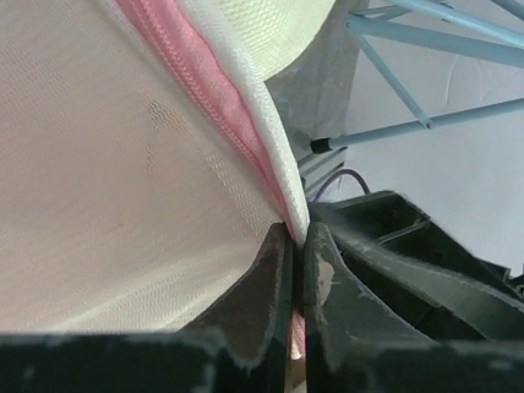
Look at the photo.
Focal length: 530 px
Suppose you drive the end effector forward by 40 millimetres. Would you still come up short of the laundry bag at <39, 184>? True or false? False
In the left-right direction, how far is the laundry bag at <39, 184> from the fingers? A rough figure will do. Approximately 82 millimetres to the left.
